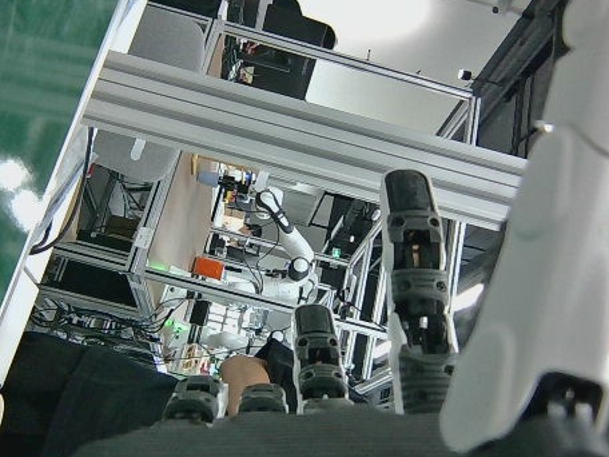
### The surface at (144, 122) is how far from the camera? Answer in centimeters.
Roughly 49.9 centimeters from the viewpoint.

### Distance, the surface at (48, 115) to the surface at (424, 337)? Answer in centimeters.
Roughly 16.4 centimeters in a straight line.

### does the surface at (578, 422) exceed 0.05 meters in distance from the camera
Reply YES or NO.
YES

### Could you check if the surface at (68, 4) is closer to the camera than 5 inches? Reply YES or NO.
NO

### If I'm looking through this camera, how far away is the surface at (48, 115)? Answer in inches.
9.4 inches or so.

